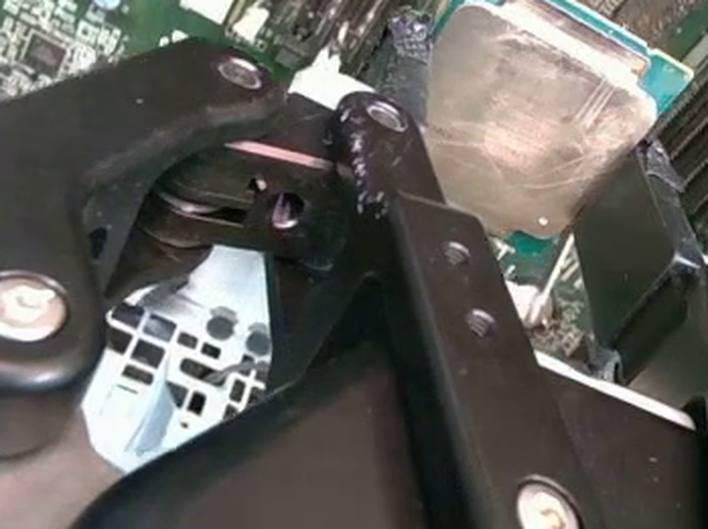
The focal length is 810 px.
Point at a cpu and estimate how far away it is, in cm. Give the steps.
Pixel: (534, 114)
Opposite edges: (430, 53), (611, 162)
Size in the image = √((611 - 430)² + (162 - 53)²) = 211 px
Physical size ≈ 4.0 cm
Depth = focal length · physical size / size in the image = 810 · 4.0 / 211 = 15.4 cm
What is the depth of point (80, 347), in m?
0.061
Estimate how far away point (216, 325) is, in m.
0.322
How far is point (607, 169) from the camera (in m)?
0.151
